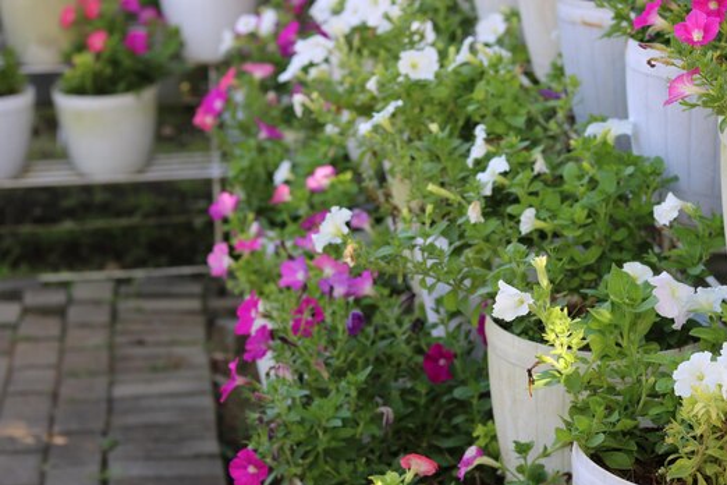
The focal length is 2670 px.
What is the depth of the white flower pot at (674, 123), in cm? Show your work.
Endpoints: (629, 41), (720, 211)
Actual span ~ 25.6 cm
Apparent span = sqrt((720 - 629)**2 + (211 - 41)**2) = 193 px
Distance from the camera = focal length * actual span / apparent span = 2670 * 25.6 / 193 = 354.2 cm
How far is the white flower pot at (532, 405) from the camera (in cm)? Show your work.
Endpoints: (500, 326), (512, 470)
Actual span ~ 18.4 cm
Apparent span = sqrt((512 - 500)**2 + (470 - 326)**2) = 144 px
Distance from the camera = focal length * actual span / apparent span = 2670 * 18.4 / 144 = 341.2 cm
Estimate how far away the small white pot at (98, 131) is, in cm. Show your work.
Endpoints: (55, 111), (157, 111)
Actual span ~ 23.9 cm
Apparent span = 157 - 55 = 102 px
Distance from the camera = focal length * actual span / apparent span = 2670 * 23.9 / 102 = 625.6 cm
